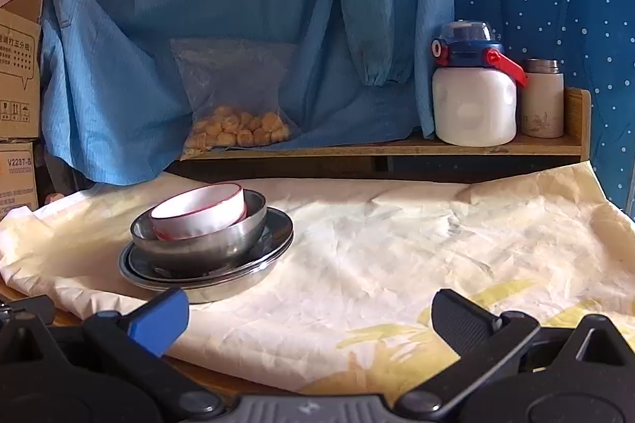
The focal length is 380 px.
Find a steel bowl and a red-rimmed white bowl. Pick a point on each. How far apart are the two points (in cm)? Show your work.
Steel bowl: at (216, 250), depth ≈ 29.1 cm
Red-rimmed white bowl: at (204, 210), depth ≈ 29.6 cm
Gap in the image plane ≈ 3.3 cm
Depth gap = 29.6 - 29.1 = 0.5 cm
Total distance = √(gap in the image plane² + depth gap²) = √(3.3² + 0.5²) = 3.3 cm
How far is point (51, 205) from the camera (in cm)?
46.9
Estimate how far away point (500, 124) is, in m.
0.415
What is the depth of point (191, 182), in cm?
61.4
